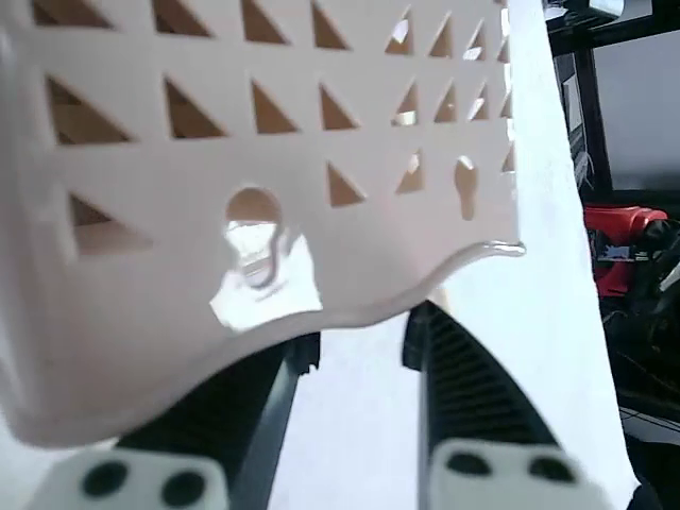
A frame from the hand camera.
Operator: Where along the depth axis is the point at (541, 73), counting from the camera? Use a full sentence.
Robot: Seen from the camera, the point at (541, 73) lies at a depth of 30.8 centimetres.
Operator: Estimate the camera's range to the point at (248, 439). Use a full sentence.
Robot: The distance between the lens and the point at (248, 439) is 8.4 centimetres.
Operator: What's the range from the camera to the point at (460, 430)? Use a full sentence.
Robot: From the viewpoint of this photo, the point at (460, 430) is 8.6 centimetres away.
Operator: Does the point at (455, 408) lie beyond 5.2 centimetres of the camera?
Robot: Yes.
